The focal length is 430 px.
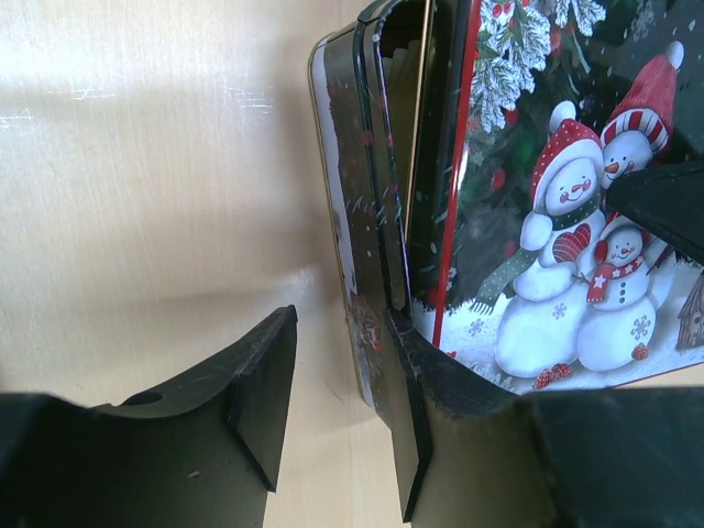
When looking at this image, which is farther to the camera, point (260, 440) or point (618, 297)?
point (618, 297)

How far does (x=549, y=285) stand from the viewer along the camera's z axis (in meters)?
0.15

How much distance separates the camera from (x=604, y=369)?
7.15 inches

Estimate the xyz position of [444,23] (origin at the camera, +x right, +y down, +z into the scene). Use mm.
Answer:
(22, -61, 106)

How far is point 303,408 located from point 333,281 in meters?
0.06

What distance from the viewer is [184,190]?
15.1cm

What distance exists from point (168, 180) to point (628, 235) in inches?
6.66

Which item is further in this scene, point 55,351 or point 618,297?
point 618,297

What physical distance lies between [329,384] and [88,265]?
111 millimetres

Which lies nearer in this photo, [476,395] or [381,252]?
[476,395]

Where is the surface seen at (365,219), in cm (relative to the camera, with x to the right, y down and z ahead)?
(0.4, -1.7, 14.4)

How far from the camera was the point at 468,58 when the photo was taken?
4.23 inches

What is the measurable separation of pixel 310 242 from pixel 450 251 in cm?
6.7

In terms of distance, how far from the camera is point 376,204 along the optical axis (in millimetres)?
136

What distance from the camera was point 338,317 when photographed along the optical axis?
0.19 metres

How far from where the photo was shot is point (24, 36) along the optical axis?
122mm

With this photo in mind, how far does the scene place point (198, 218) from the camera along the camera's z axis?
0.15 metres

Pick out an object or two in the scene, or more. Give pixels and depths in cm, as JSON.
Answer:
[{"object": "tin", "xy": [369, 264], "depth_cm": 15.2}]
